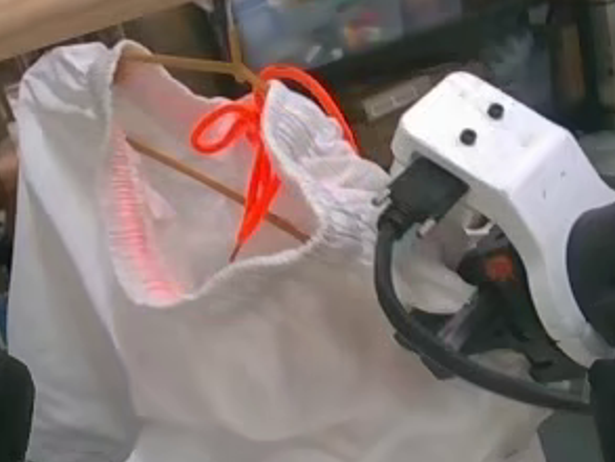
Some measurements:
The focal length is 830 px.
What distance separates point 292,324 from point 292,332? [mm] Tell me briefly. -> Around 4 mm.
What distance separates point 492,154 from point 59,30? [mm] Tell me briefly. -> Around 151 mm.
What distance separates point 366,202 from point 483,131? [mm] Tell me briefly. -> Around 53 mm.
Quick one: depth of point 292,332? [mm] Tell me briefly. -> Close to 361 mm.
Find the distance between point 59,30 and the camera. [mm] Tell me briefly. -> Around 283 mm.
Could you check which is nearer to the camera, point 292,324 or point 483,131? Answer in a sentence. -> Point 483,131 is closest.
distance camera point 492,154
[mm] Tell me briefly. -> Roughly 279 mm from the viewpoint.
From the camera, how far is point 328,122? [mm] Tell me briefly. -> About 347 mm.
